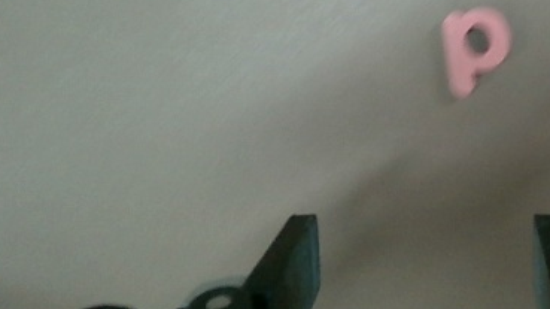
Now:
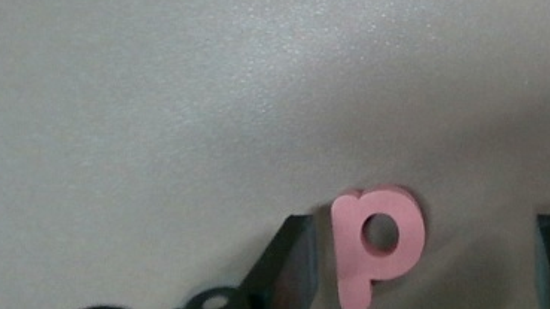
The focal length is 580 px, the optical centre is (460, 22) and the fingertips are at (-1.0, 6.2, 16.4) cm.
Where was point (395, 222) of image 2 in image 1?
[490, 29]
